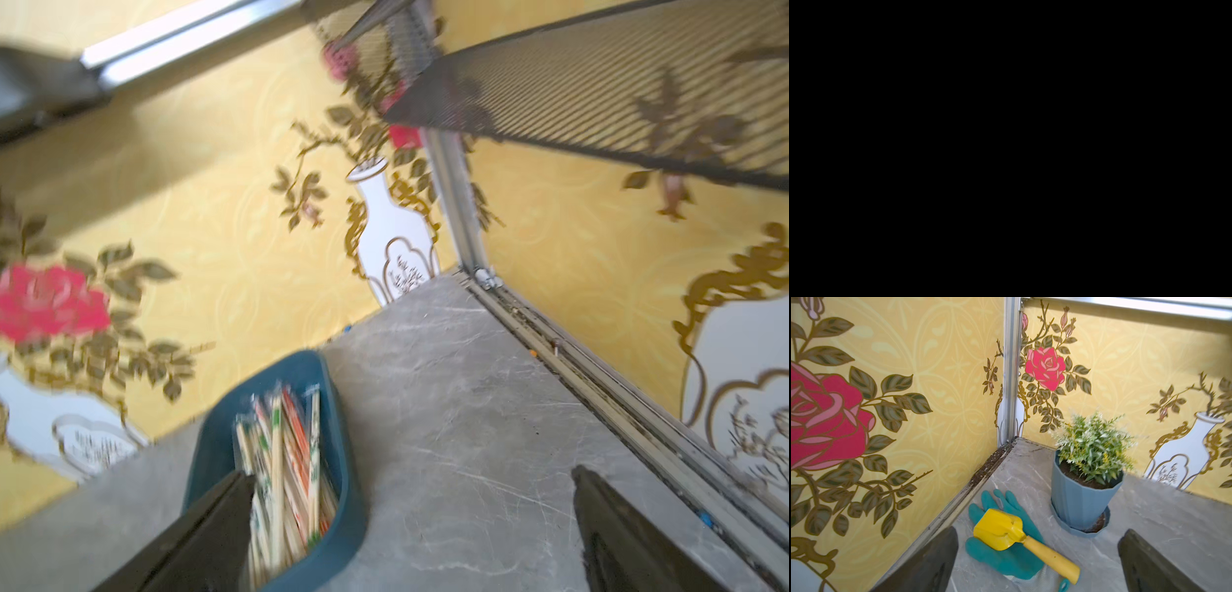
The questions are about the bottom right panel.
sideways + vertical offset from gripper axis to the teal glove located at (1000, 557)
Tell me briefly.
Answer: About 5.5cm left and 19.4cm down.
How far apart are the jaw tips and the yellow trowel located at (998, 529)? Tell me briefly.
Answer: That's about 23.8cm.
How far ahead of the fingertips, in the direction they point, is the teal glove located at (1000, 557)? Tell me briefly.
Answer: Still 10.5cm.
